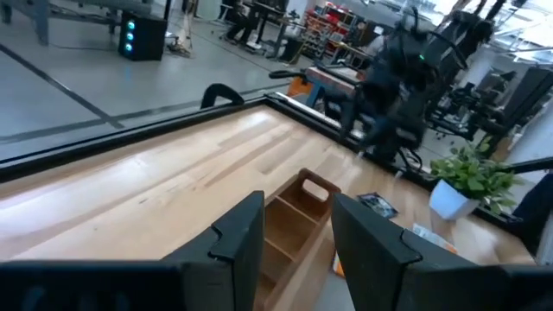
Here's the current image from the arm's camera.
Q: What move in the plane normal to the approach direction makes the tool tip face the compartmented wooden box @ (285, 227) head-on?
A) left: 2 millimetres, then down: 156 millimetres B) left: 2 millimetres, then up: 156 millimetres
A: A
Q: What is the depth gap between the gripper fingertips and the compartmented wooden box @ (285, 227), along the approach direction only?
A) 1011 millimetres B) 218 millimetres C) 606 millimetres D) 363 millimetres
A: B
